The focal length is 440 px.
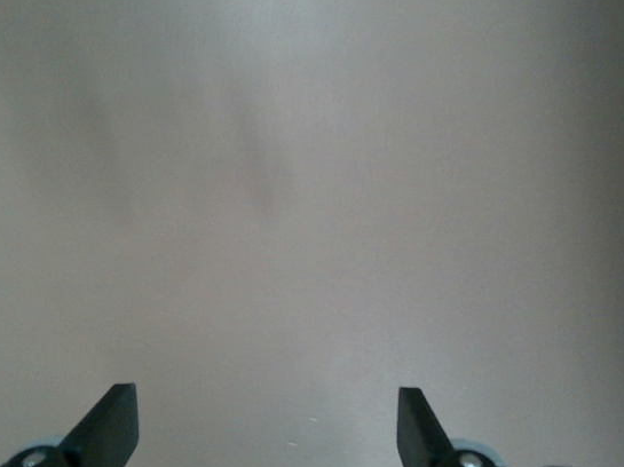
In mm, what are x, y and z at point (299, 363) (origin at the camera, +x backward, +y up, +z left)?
(-311, -92, 9)

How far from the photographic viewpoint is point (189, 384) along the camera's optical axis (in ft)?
1.003

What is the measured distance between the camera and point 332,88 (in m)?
0.302

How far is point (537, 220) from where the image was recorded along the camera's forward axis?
0.318 metres

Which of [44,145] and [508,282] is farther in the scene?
[508,282]

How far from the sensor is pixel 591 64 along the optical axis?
31.4 cm

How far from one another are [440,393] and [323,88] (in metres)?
0.231

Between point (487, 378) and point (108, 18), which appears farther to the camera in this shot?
point (487, 378)

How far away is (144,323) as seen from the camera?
11.85 inches

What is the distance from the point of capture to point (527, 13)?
1.012 feet

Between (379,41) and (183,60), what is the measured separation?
0.435 ft

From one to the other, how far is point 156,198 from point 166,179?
0.049 ft

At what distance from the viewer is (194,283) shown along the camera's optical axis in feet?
0.991

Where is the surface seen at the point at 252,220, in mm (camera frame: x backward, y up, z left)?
(-303, 9, 41)

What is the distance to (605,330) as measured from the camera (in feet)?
1.075

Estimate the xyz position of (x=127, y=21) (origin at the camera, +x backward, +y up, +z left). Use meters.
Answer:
(-0.288, 0.140, 0.122)

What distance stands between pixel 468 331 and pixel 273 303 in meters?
0.142

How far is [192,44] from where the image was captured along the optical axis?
0.292m

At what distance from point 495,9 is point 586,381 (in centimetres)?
27.6

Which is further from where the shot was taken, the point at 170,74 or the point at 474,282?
the point at 474,282

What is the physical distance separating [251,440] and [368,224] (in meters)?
0.173
